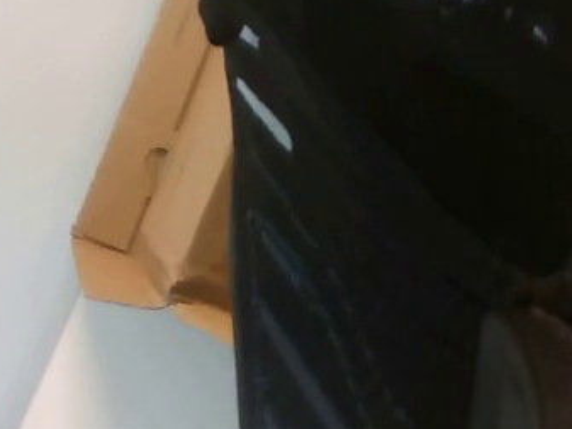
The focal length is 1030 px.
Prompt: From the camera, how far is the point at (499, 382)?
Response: 10.7 centimeters.

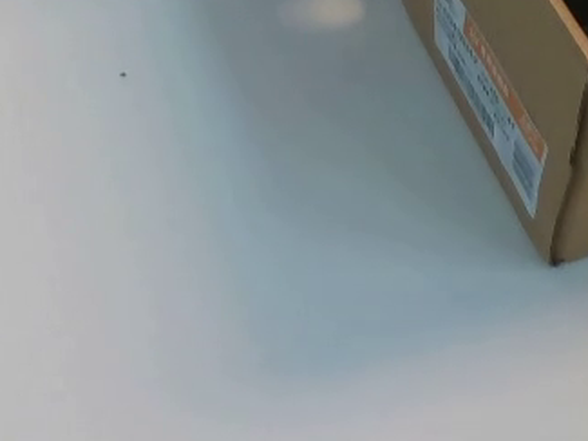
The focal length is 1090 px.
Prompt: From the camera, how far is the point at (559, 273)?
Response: 45.6 centimeters.

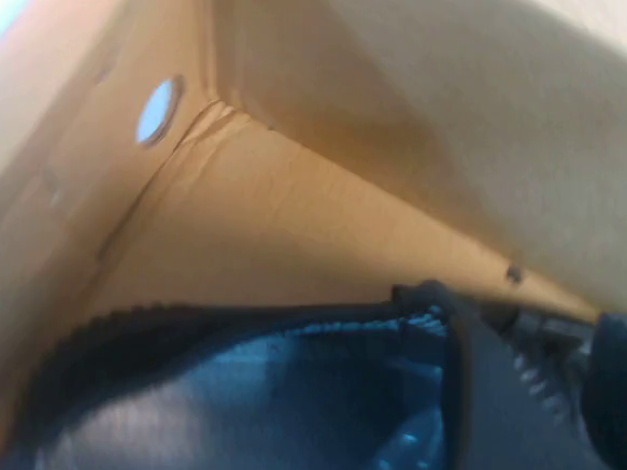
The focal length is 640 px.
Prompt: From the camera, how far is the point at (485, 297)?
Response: 26.7 centimeters.

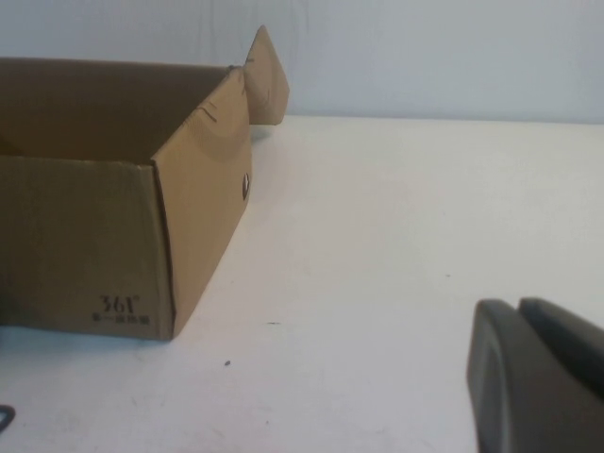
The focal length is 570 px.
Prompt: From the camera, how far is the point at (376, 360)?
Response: 36.2 centimeters.

